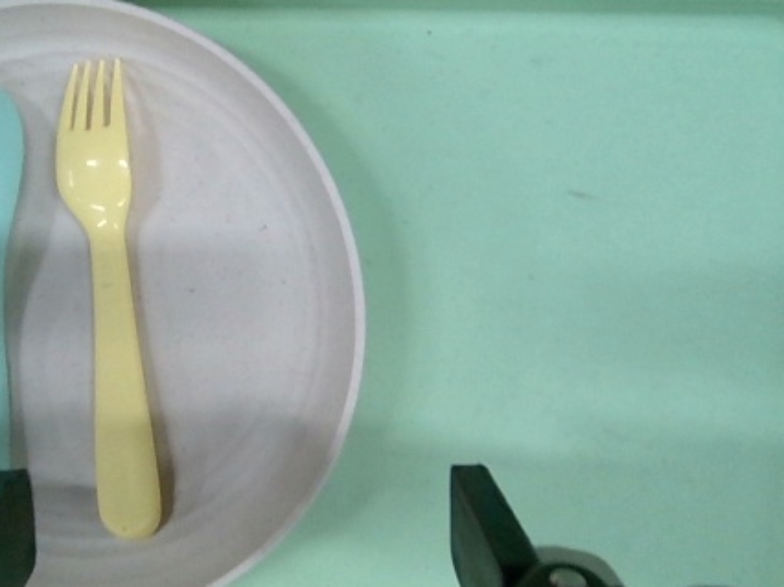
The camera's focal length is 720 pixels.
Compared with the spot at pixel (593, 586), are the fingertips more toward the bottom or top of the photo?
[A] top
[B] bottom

[A] top

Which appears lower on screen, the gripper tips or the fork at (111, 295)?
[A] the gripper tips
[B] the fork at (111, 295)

[A] the gripper tips

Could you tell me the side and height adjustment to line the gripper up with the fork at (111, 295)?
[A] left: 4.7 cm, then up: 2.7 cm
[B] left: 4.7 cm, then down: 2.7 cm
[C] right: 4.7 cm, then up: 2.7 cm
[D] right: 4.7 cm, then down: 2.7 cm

[A] left: 4.7 cm, then up: 2.7 cm

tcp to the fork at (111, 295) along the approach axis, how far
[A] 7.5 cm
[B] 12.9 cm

[A] 7.5 cm

